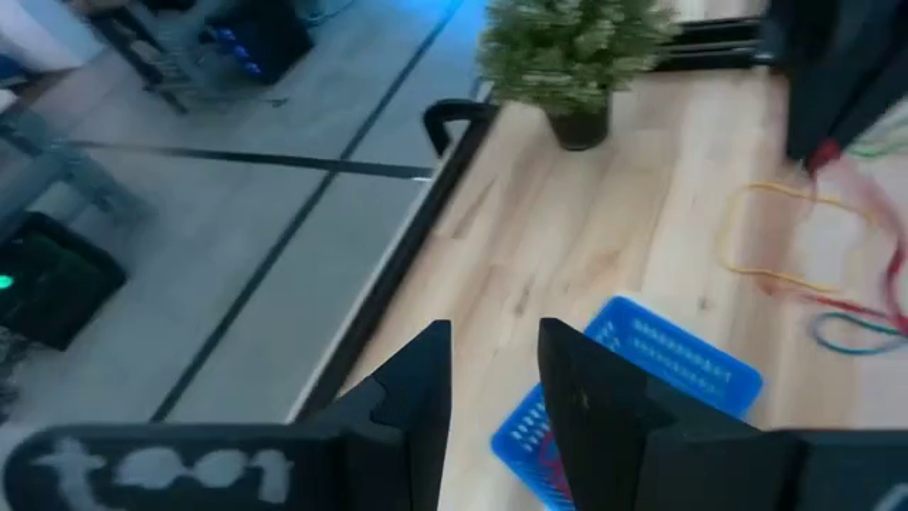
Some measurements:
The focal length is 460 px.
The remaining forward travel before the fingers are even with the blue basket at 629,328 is 23 cm.
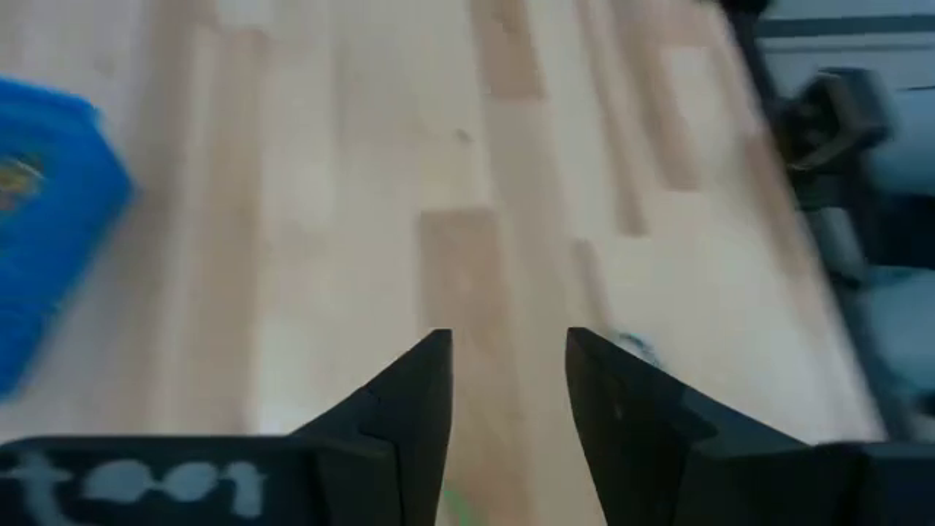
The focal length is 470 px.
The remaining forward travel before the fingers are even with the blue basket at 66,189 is 12 cm.
